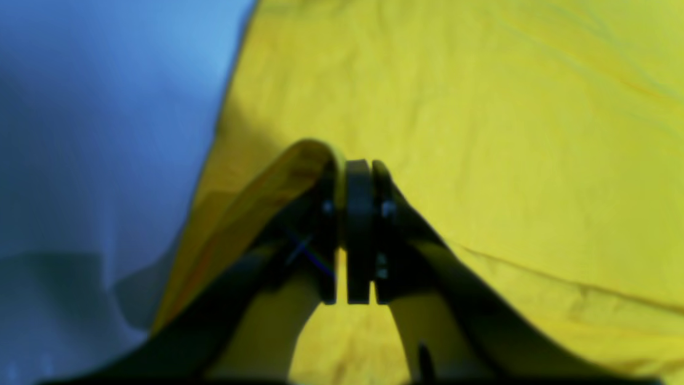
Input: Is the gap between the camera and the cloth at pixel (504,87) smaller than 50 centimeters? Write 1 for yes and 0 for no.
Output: 1
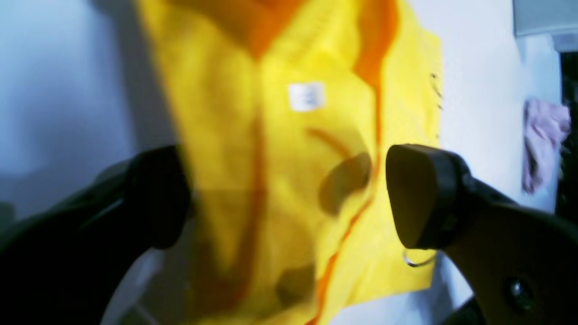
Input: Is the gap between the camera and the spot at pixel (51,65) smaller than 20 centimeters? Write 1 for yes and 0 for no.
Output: 1
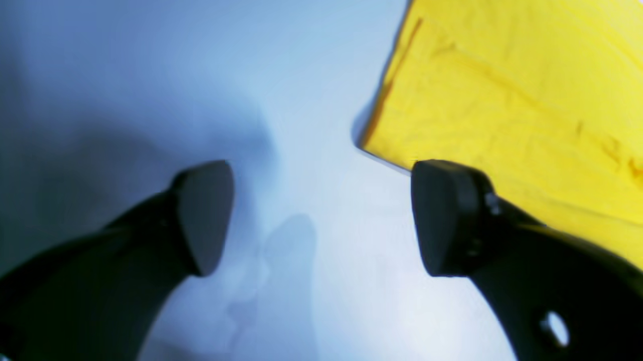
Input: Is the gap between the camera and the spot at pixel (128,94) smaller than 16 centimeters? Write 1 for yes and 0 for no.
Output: 0
